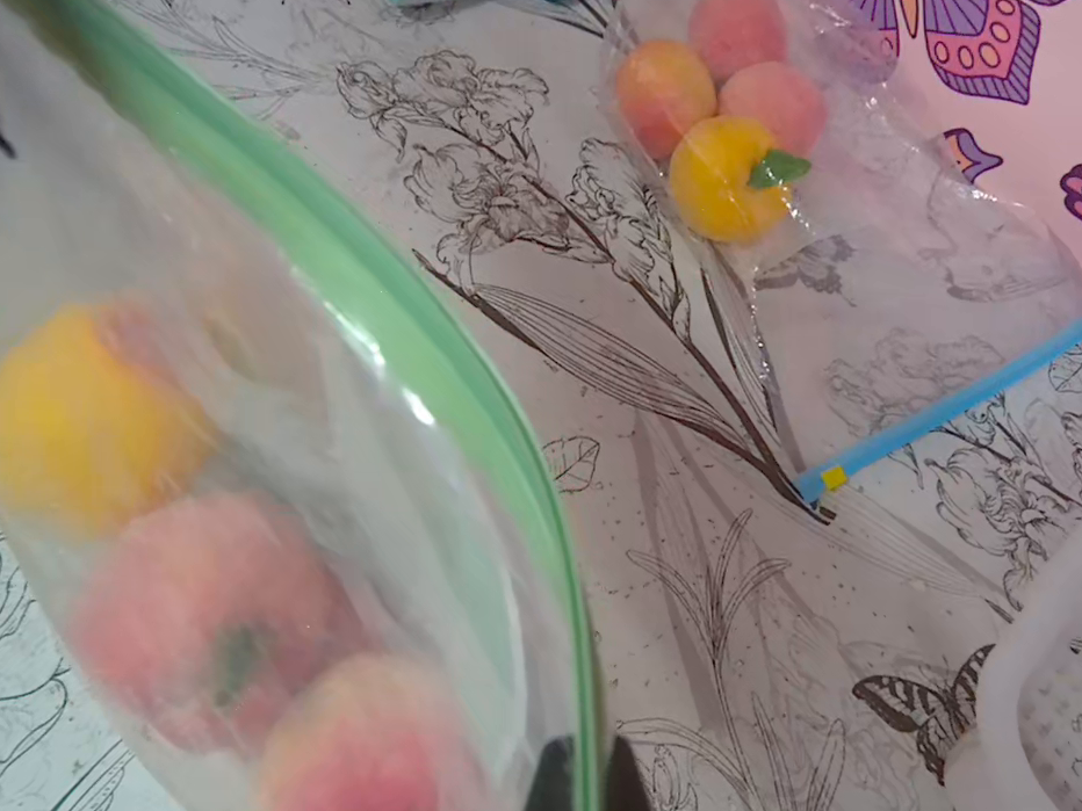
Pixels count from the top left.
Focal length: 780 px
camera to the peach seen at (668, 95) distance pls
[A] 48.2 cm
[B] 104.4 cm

A

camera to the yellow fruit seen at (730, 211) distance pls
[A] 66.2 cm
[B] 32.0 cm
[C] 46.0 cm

C

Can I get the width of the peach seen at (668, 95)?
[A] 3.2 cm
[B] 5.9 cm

B

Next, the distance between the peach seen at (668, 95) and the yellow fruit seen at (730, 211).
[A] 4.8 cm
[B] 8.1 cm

B

